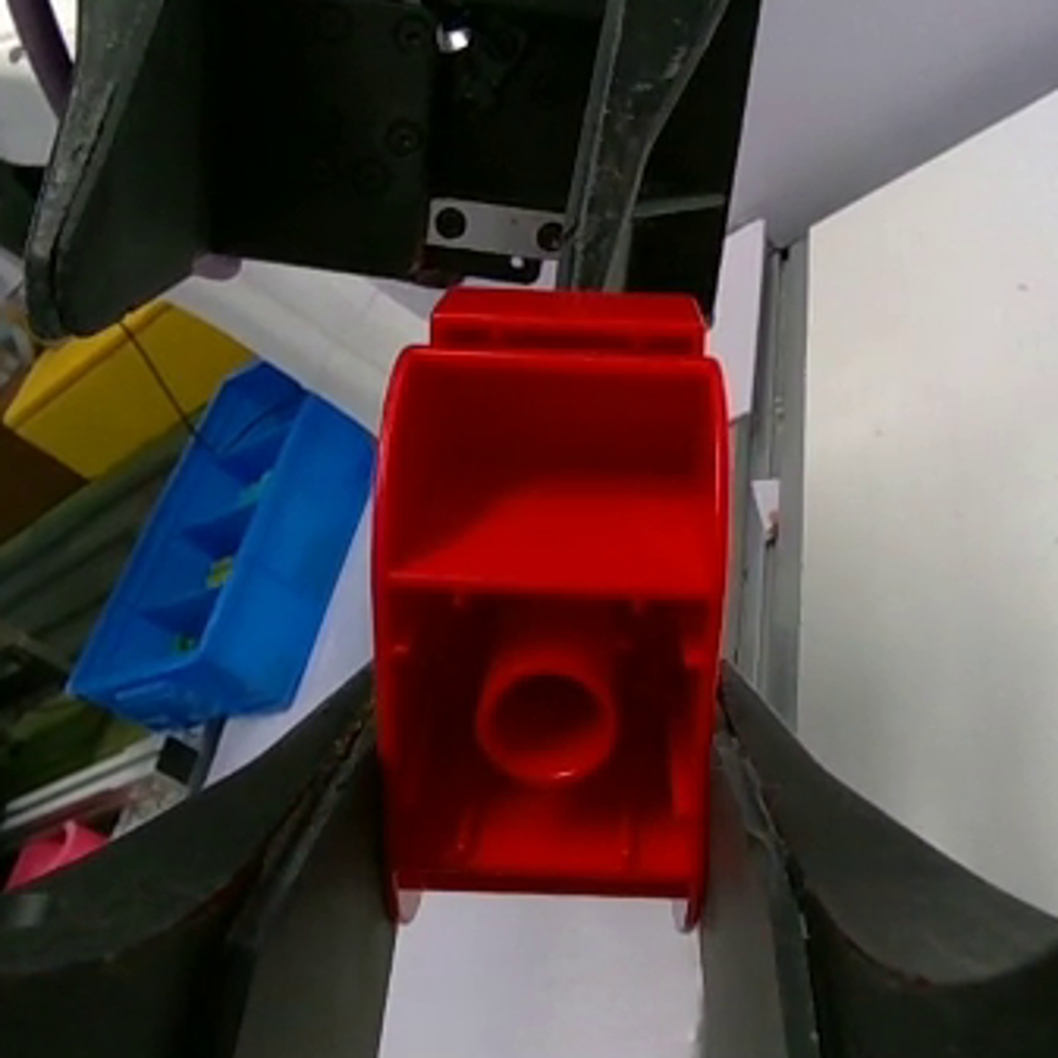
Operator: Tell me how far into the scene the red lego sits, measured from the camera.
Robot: 11.5 cm
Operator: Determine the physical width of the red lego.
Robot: 3.1 cm
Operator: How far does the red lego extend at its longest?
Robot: 6.2 cm
